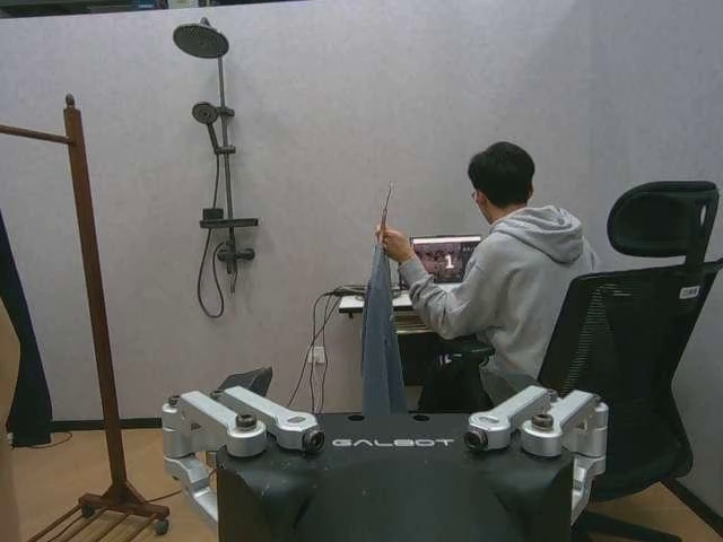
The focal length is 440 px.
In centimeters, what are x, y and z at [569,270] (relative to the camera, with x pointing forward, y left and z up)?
(124.6, -59.7, 1.0)

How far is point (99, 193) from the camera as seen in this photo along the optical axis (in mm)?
2311

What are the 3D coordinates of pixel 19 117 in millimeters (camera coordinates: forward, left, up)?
(2294, 1762, 815)

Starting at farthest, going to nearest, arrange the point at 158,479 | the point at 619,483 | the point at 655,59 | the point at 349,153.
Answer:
the point at 349,153, the point at 158,479, the point at 655,59, the point at 619,483

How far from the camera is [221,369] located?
2387 mm

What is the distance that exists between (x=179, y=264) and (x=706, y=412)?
7.707 feet

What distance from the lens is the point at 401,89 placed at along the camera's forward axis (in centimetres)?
220.2

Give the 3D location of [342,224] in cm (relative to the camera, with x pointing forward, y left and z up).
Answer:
(228.9, 7.6, 25.7)

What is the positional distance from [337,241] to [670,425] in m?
1.573

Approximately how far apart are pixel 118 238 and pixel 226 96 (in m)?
0.942

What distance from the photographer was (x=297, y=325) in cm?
235.7

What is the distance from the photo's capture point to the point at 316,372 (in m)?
2.375

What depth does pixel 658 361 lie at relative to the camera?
1.133 meters

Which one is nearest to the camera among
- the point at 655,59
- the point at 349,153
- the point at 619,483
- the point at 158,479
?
the point at 619,483

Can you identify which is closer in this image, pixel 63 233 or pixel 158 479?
pixel 158 479

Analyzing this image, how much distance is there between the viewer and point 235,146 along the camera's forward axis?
2265mm

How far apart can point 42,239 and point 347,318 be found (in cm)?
169.8

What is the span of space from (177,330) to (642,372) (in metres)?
2.111

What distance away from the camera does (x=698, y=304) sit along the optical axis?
1.065 metres

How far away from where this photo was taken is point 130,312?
2383 millimetres

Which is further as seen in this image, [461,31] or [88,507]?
[461,31]

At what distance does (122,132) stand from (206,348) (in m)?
1.207

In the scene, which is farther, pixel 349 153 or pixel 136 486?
pixel 349 153
